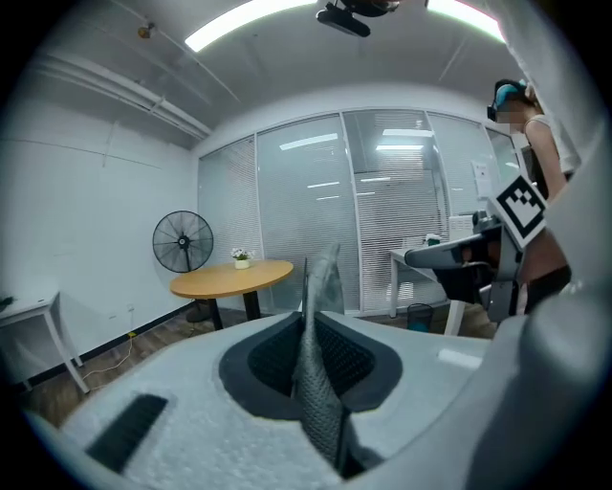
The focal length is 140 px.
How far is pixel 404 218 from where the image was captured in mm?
1342

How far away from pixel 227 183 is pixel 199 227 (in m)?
0.723

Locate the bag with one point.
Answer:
[318,360]

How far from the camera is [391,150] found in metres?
1.304

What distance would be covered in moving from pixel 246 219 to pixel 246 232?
0.507 ft

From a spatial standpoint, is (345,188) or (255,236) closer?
(345,188)

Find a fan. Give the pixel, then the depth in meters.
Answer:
[184, 241], 1.535 meters

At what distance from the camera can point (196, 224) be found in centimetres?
169.2

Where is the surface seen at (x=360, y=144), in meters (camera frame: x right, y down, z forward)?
(0.595, -1.076, 1.368)

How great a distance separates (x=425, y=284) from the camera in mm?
1302

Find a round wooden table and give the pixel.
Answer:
(229, 278)

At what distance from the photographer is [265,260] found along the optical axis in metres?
1.518

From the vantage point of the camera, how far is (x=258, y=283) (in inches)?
30.37

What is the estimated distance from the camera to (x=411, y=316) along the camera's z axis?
102.2cm

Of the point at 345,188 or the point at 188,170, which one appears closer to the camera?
the point at 345,188

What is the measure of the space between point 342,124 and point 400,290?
6.470 ft

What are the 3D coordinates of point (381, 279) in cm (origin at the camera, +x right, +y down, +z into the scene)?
(81.1, 42.1, 143.5)

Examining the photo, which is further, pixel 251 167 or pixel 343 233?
pixel 251 167

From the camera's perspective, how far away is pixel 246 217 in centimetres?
169.9

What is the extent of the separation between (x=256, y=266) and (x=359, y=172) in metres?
1.397
